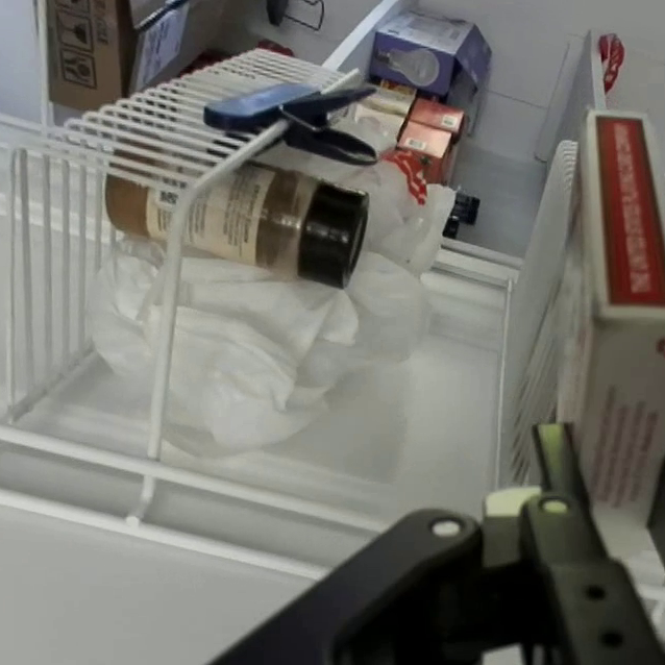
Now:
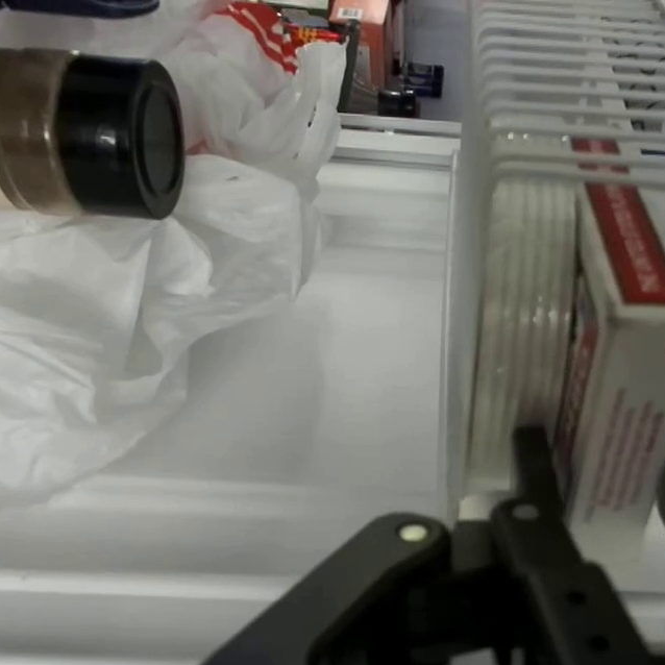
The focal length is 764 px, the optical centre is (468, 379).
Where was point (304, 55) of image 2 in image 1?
[429, 194]
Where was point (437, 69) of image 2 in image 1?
[474, 200]
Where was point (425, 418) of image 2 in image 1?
[478, 461]
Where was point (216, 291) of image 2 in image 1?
[355, 343]
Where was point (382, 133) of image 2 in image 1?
[465, 256]
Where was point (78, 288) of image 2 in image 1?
[276, 322]
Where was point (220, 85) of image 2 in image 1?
[382, 207]
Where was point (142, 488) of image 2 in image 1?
[285, 466]
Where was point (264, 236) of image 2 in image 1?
[396, 312]
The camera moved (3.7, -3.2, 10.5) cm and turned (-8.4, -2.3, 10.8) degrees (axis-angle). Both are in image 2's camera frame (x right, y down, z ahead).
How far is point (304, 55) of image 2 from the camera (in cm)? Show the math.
Same point in image 1: (429, 194)
Lens distortion: small
Corrected for the turn = (429, 194) rotated by (8.4, 2.3, -10.8) degrees = (412, 80)
Disparity in x = 412 - 304 = 108 px
Pixels from centre = 412 - 468 = -56 px
Depth = (focal length * move right - pixels from centre * move ahead) / disparity = (764 * 3.7 - (-56) * 10.5) / 108 = (2826.8 - (-588)) / 108 = 3414.8 / 108 = 31.6 cm
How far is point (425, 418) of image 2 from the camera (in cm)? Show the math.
Same point in image 1: (478, 461)
Lens distortion: small
Corrected for the turn = (478, 461) rotated by (8.4, 2.3, -10.8) degrees = (513, 343)
Disparity in x = 513 - 425 = 88 px
Pixels from centre = 513 - 468 = 45 px
Depth = (focal length * move right - pixels from centre * move ahead) / disparity = (764 * 3.7 - 45 * 10.5) / 88 = (2826.8 - 472.5) / 88 = 2354.3 / 88 = 26.8 cm
